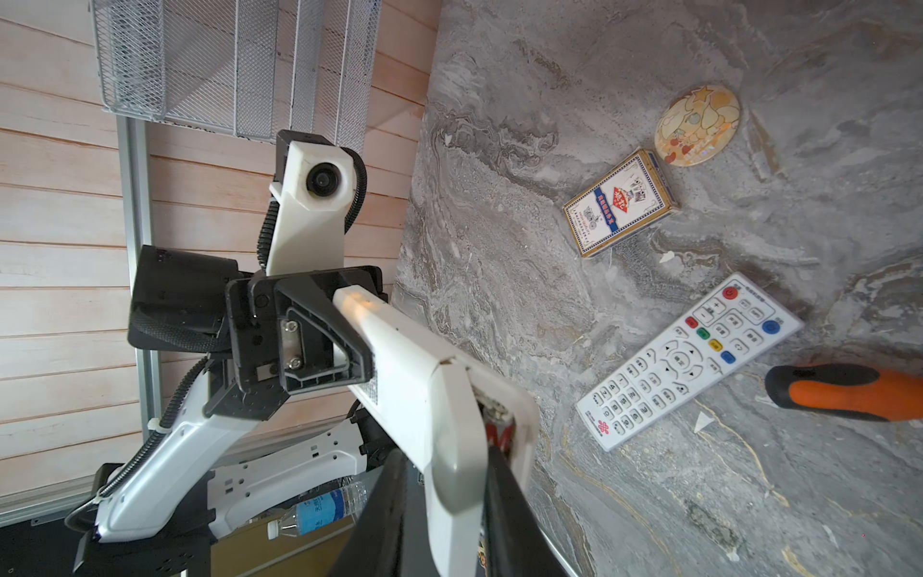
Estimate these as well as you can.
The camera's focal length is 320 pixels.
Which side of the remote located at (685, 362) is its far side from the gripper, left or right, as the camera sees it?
Right
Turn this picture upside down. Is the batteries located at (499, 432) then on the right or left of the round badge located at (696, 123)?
Right
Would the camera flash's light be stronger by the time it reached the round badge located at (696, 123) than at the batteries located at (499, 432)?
No
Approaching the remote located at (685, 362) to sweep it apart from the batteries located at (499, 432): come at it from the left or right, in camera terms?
Left
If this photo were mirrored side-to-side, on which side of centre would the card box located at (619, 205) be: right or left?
Left
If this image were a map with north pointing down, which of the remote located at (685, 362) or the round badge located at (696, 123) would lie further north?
The remote
